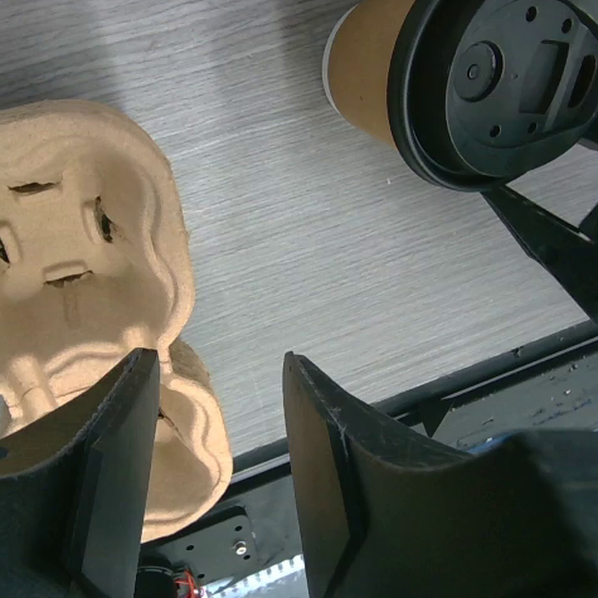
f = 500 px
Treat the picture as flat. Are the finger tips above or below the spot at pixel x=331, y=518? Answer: above
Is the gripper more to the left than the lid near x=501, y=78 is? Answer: yes
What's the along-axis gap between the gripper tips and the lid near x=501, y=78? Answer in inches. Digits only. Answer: 3.3
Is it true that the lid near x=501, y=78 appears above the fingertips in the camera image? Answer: yes
